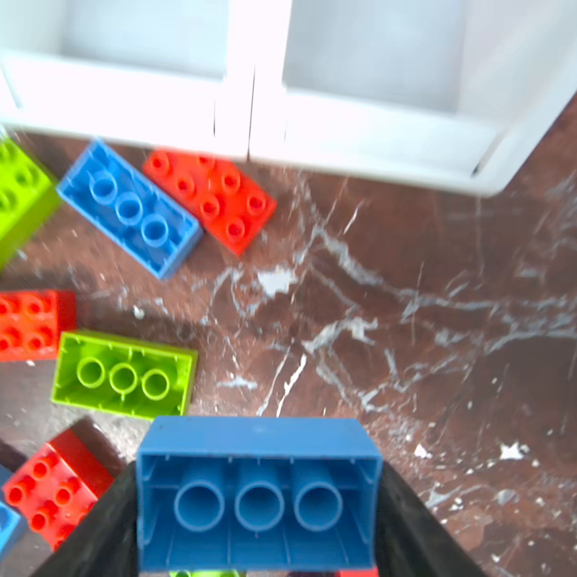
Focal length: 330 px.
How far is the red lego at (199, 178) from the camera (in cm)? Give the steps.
True span ≈ 5.9 cm
Endpoints: (167, 151), (258, 230)
Apparent span = √((258 - 167)² + (230 - 151)²) = 121 px
Distance = focal length × true span / apparent span = 330 × 5.9 / 121 = 16.1 cm
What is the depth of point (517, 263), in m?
0.18
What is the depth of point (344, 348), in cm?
18.0
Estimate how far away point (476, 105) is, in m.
0.16
